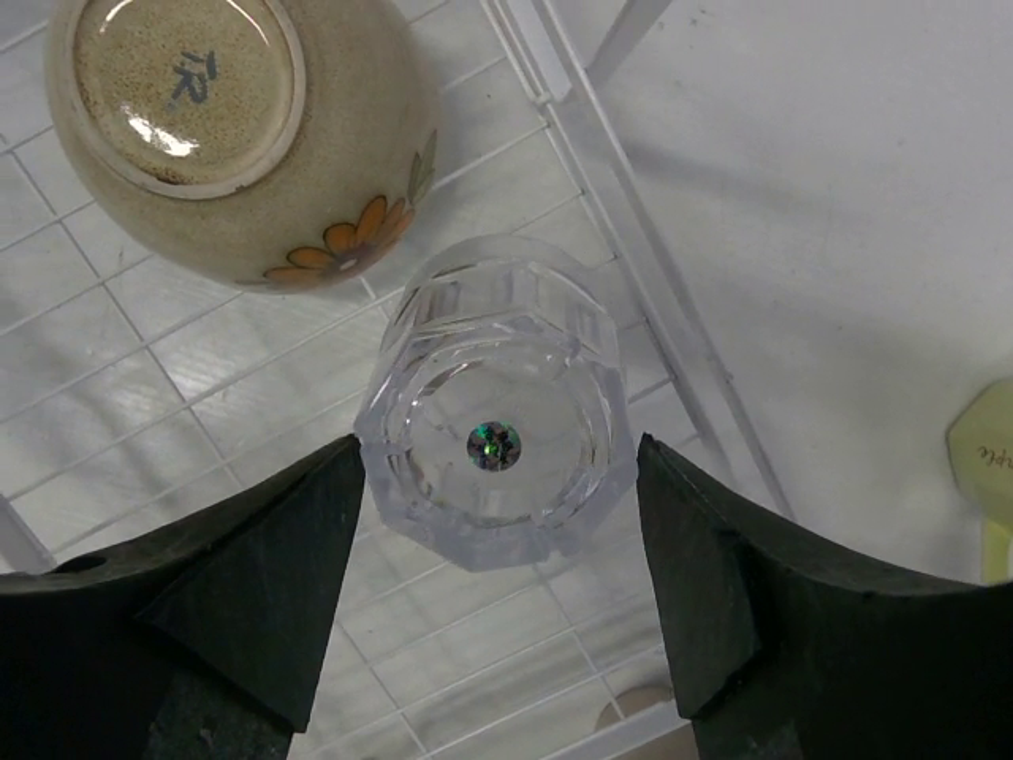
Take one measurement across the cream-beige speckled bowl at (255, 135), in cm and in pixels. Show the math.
Physical span ~ 10.0 cm
Opposite edges: (64, 145), (434, 145)
Apparent span = 434 - 64 = 370 px
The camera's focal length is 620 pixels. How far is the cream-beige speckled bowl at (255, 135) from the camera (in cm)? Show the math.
Depth = focal length * physical span / apparent span = 620 * 10.0 / 370 = 16.8 cm
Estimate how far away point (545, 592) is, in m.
0.307
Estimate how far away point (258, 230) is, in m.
0.168
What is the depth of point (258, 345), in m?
0.275
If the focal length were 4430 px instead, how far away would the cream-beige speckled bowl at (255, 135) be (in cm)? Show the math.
Depth = focal length * physical span / apparent span = 4430 * 10.0 / 370 = 119.7 cm
